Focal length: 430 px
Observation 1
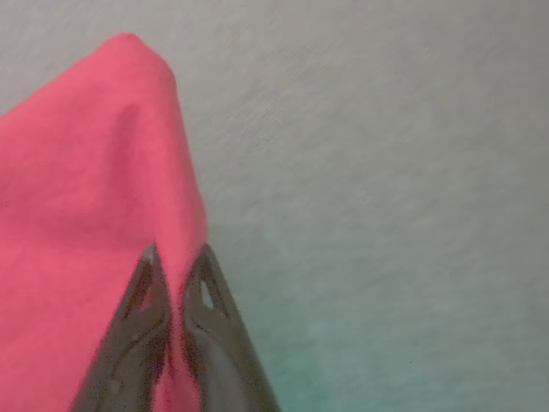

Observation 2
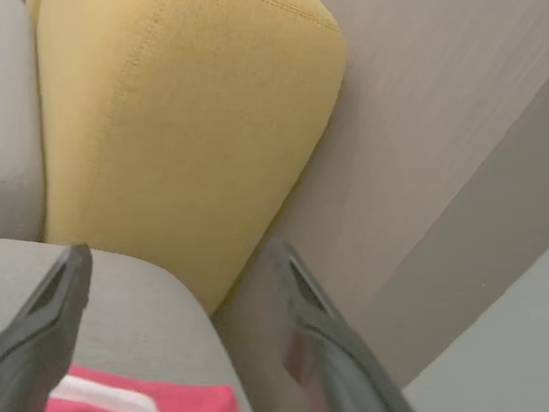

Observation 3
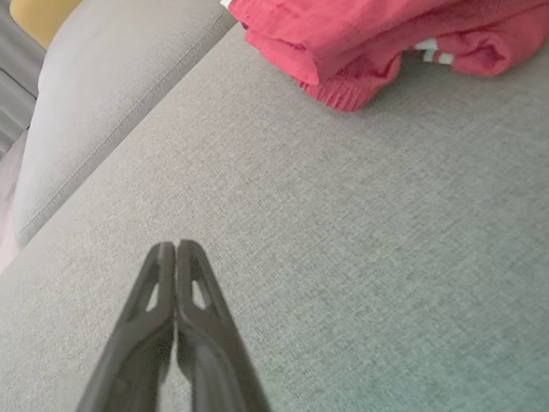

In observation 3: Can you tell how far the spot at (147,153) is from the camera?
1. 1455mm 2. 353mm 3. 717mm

2

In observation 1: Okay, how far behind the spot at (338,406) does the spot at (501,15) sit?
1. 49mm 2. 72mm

2

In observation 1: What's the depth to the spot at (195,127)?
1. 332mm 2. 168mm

2

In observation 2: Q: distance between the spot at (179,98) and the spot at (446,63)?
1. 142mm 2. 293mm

2

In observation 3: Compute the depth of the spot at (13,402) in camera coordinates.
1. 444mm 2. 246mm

2

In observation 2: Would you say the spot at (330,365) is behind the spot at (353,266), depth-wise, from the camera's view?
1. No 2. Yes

1

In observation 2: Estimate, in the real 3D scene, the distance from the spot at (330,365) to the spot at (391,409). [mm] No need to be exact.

11mm

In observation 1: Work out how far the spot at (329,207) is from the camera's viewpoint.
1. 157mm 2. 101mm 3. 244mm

1

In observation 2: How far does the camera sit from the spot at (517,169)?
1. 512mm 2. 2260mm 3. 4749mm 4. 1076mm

1

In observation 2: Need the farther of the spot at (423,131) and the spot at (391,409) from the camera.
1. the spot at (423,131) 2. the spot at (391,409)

1

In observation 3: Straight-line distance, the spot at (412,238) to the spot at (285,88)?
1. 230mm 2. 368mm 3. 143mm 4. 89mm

3

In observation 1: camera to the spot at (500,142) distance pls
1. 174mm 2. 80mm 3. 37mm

1

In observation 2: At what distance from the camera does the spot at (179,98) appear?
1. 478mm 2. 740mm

1

